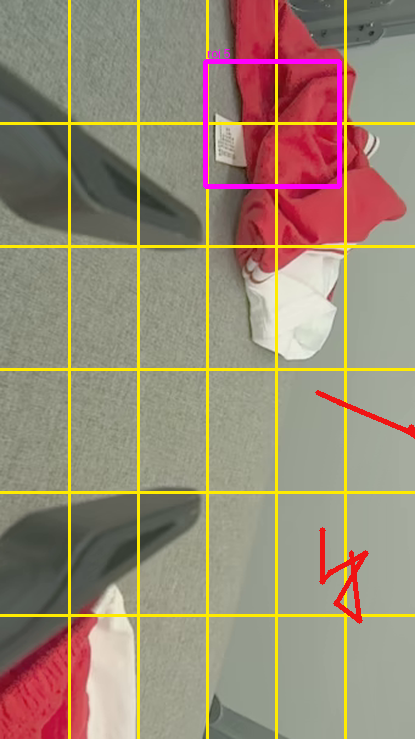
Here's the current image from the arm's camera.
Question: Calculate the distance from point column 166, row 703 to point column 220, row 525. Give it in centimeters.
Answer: 11.0 centimeters

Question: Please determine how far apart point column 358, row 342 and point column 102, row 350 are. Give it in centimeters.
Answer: 49.4 centimeters

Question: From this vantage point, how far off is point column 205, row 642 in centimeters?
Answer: 40.0 centimeters

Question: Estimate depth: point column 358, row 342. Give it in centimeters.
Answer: 71.0 centimeters

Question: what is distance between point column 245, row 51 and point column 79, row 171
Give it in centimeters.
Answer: 28.1 centimeters

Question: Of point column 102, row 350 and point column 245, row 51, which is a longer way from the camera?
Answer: Point column 245, row 51

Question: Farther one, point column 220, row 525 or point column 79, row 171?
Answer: Point column 220, row 525

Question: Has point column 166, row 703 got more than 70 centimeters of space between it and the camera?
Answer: No

